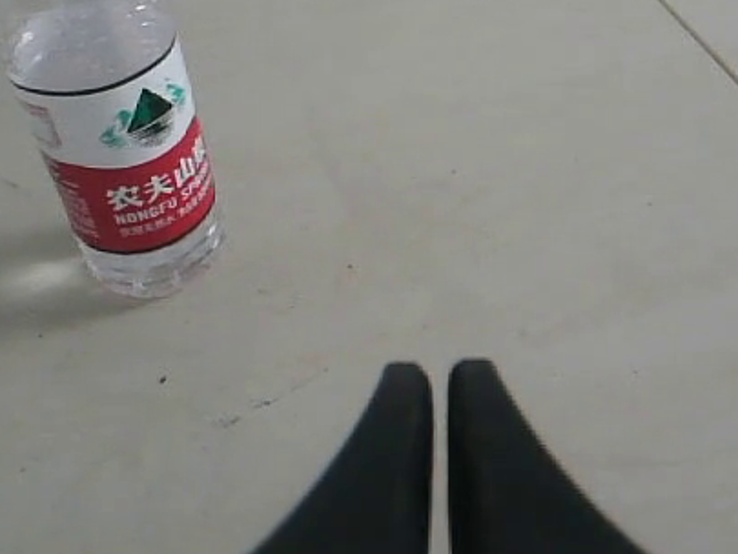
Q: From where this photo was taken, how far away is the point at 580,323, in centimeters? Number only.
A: 40.8
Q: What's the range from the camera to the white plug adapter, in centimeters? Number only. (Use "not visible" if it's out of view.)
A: not visible
